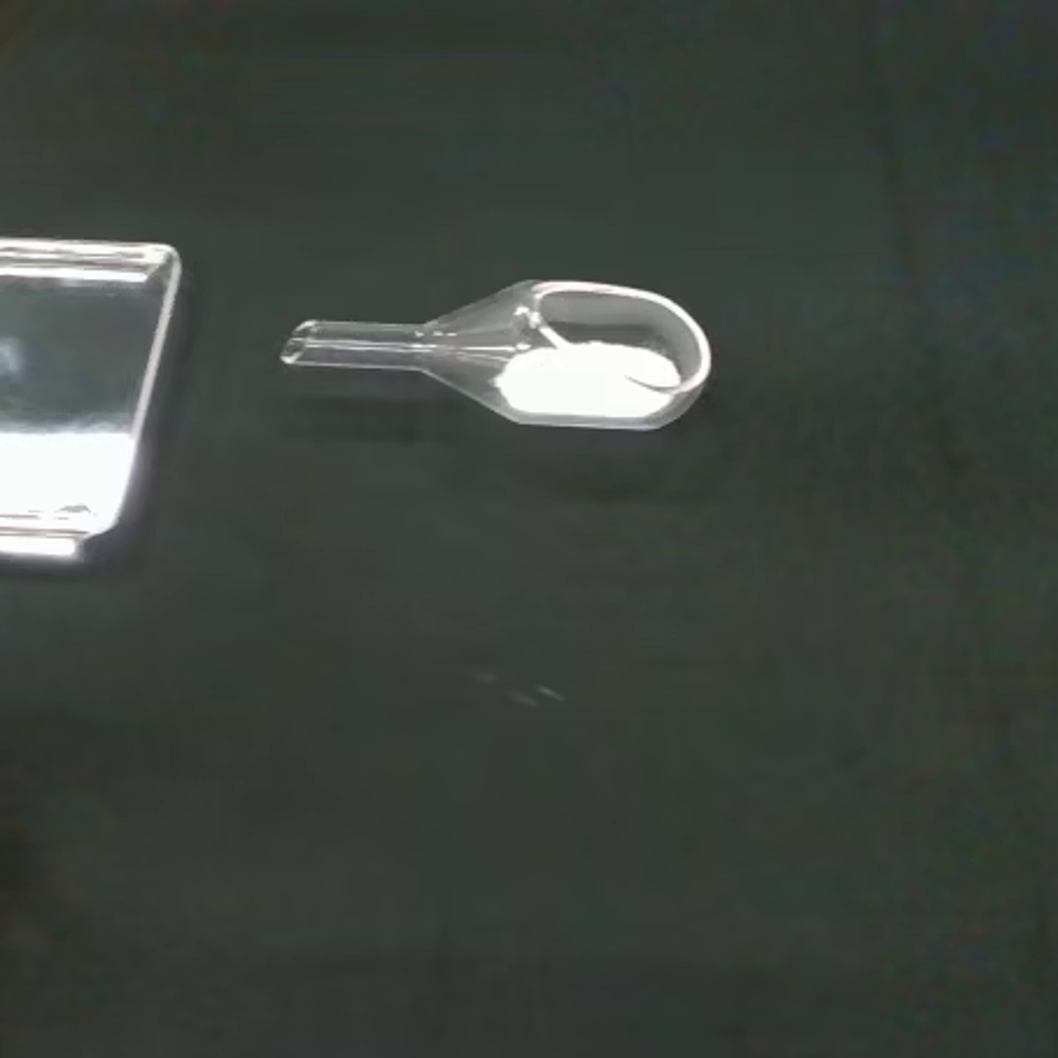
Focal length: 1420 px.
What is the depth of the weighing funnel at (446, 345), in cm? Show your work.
True size ≈ 10.7 cm
Endpoints: (293, 336), (712, 363)
Size in pixels = √((712 − 293)² + (363 − 336)²) = 420 px
Depth = focal length × true size / size in pixels = 1420 × 10.7 / 420 = 36.2 cm
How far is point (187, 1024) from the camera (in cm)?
27.8
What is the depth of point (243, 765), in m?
0.308
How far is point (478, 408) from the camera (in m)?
0.362
